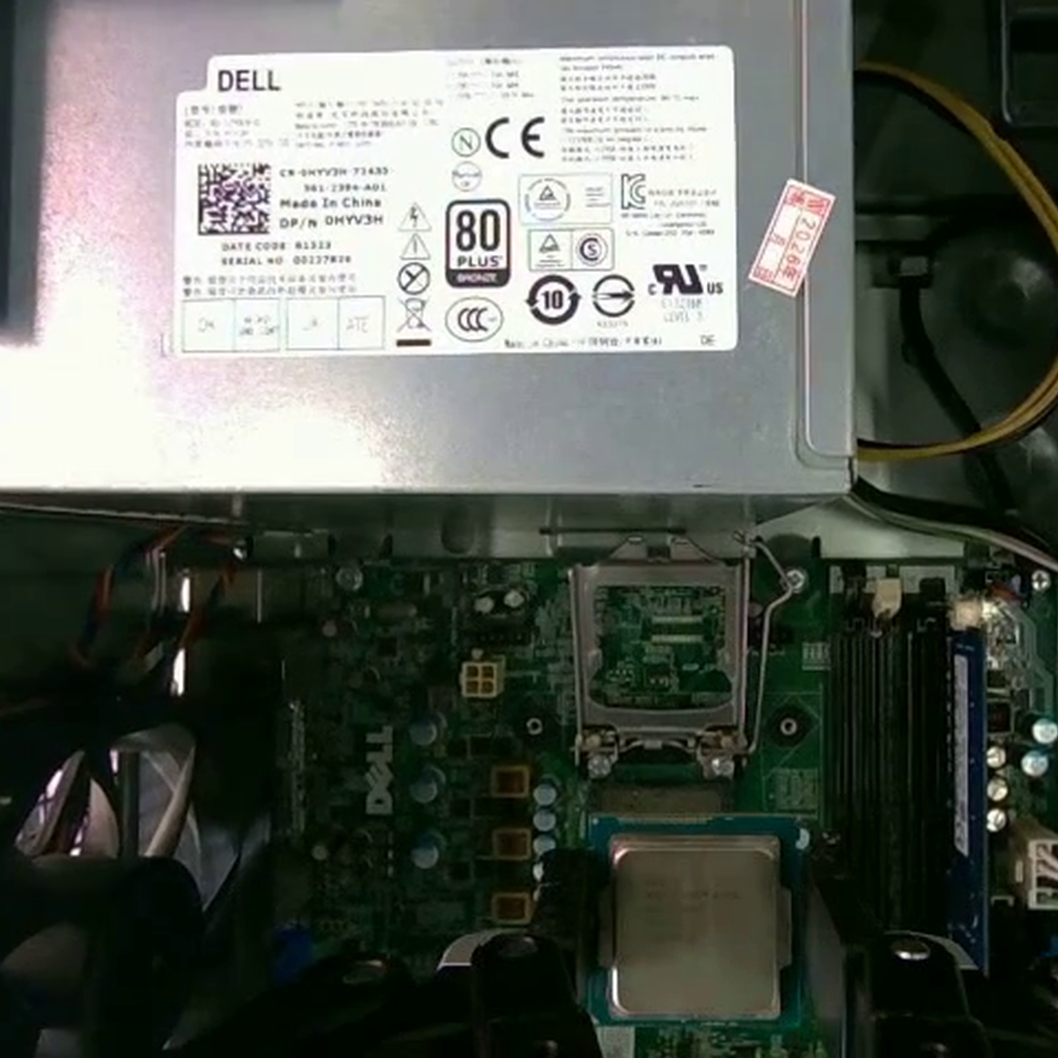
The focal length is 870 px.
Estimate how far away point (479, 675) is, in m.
0.256
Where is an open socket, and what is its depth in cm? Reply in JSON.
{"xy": [660, 657], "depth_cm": 26.0}
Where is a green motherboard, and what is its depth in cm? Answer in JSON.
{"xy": [428, 730], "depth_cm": 25.9}
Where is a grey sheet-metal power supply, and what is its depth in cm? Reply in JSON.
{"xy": [76, 400], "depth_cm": 11.9}
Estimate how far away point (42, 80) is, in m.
0.120
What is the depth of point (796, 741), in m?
0.258
